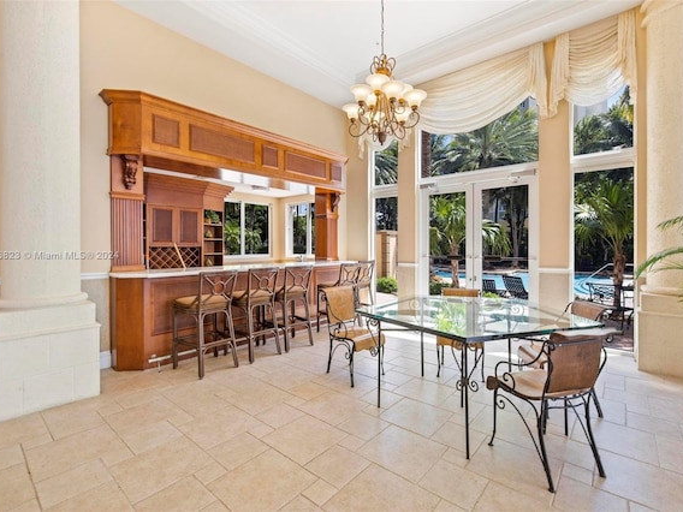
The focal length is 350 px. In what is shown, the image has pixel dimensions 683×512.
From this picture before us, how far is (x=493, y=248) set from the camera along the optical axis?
4.83 metres

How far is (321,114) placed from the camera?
6.00 metres

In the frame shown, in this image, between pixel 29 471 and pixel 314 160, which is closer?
pixel 29 471

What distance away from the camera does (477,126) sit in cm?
482

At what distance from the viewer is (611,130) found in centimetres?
398

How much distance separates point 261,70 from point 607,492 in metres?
5.58

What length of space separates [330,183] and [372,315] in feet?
10.9

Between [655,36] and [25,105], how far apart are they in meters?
5.56

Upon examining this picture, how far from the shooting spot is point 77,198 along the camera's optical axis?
9.69 feet

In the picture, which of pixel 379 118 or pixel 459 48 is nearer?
pixel 379 118

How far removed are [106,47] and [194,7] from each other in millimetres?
969

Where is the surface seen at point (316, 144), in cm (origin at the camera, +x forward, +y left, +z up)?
(591, 41, 186)

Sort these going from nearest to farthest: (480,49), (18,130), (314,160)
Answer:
1. (18,130)
2. (480,49)
3. (314,160)

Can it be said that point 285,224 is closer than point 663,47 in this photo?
No

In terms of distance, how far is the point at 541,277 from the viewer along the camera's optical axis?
437 cm

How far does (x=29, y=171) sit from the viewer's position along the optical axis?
2.71 m

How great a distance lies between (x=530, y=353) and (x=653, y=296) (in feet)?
6.09

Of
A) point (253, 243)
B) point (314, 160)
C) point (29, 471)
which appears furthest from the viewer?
point (253, 243)

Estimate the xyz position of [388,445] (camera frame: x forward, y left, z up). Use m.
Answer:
(2.17, -0.30, -1.17)

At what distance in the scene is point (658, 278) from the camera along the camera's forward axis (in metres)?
3.37

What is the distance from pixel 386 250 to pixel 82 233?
4.51 metres

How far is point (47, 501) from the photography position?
1740 millimetres

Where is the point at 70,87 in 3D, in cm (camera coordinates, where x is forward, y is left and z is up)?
(289, 218, 136)
